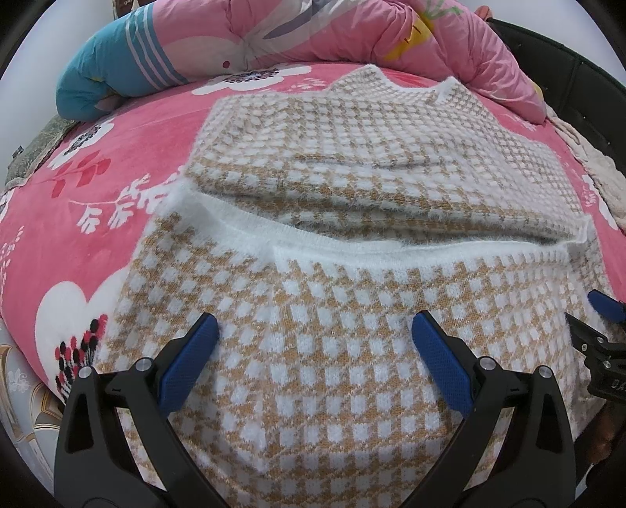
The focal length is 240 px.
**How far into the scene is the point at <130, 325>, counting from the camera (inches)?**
About 4 inches.

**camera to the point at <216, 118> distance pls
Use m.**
About 0.18 meters.

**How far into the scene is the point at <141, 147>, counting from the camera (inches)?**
About 9 inches.

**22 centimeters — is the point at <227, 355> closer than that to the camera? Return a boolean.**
True

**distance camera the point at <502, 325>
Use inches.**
About 4 inches.

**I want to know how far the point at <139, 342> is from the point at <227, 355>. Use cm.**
About 5 centimeters.

